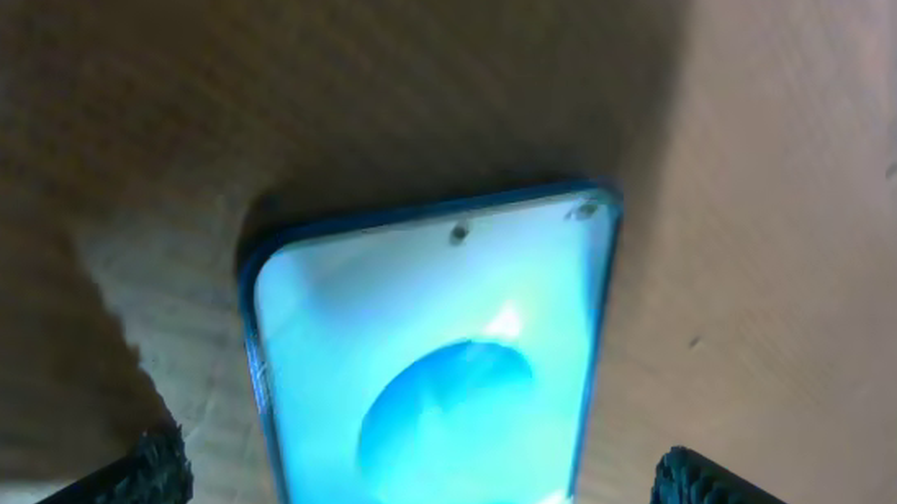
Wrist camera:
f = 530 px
planar TCP move to the phone located at <431, 403> - 0.4 cm right, 0.4 cm up
the phone located at <431, 403> ahead of fingertips along the approach axis - 1.6 cm
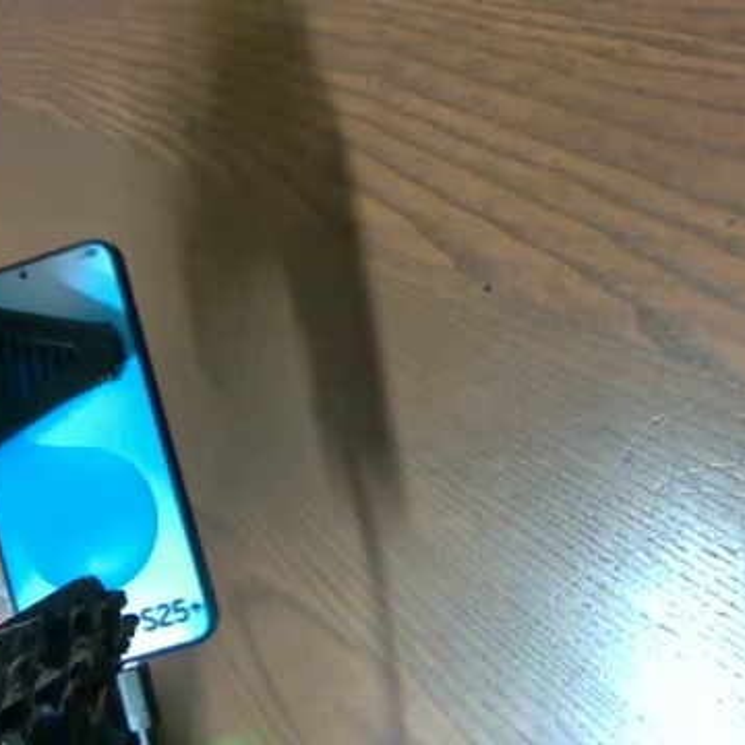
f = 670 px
the phone located at <83, 445> ahead of fingertips along the approach axis - 14.2 cm
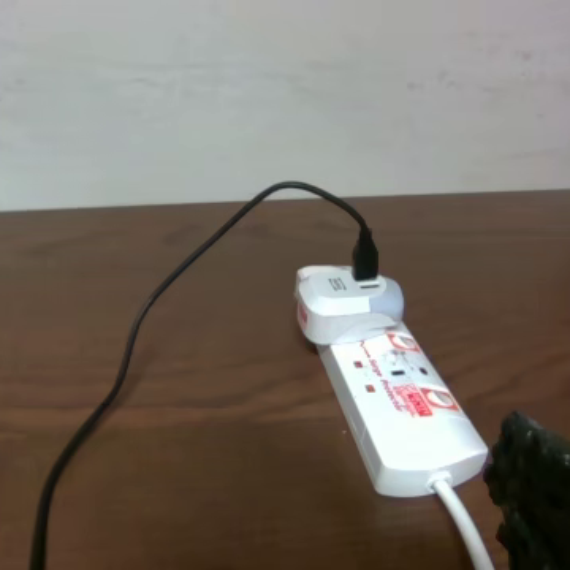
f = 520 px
the white adapter located at <349, 298> ahead of fingertips along the approach axis - 23.7 cm
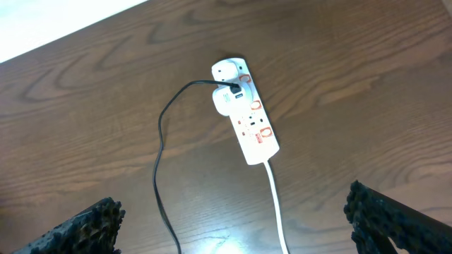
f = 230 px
the socket located at <244, 116> ahead of fingertips along the approach axis - 32.4 cm
